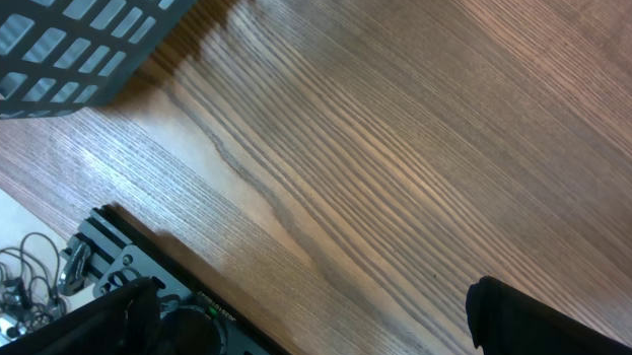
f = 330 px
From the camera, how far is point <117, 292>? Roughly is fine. 8 centimetres
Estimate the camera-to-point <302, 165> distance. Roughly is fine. 31 centimetres
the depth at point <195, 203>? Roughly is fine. 32 centimetres
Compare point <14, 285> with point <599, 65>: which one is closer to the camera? Point <599, 65>
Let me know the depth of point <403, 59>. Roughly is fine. 30 centimetres
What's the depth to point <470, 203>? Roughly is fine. 31 centimetres
